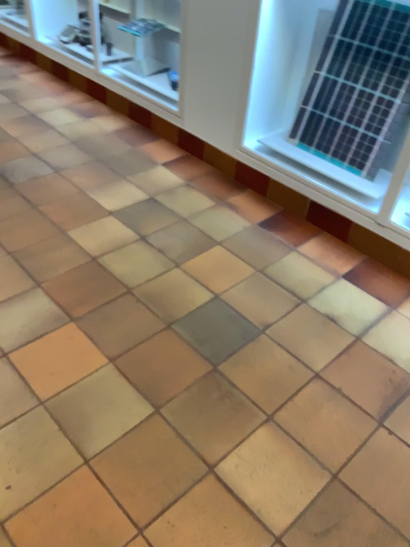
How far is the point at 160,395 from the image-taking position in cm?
148

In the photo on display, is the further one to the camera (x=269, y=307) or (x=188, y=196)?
(x=188, y=196)

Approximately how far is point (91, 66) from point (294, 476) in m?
3.03

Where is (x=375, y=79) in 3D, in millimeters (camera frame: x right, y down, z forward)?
(773, -848, 2068)

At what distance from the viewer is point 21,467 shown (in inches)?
50.1

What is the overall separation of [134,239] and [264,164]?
797mm

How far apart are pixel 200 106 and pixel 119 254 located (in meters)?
1.06

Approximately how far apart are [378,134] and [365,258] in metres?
0.56

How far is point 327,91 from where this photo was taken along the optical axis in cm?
223

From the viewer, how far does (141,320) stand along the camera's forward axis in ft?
5.66

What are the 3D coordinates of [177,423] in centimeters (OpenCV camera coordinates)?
(-8, 48, 141)

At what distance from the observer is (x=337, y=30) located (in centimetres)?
215

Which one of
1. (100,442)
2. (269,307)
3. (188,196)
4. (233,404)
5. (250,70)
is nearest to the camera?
(100,442)

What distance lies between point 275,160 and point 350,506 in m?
1.63

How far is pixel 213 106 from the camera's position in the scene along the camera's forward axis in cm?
248

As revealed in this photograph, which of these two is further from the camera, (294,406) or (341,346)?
(341,346)

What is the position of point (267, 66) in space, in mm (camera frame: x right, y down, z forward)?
(322, -1034, 2361)

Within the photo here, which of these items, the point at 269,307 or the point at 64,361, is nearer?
the point at 64,361

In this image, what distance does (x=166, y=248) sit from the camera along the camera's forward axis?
6.78ft

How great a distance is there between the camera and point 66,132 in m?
2.87

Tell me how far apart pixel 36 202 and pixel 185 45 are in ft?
3.77

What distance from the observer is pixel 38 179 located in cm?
242

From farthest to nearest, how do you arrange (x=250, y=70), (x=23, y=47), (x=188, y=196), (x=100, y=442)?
(x=23, y=47)
(x=188, y=196)
(x=250, y=70)
(x=100, y=442)
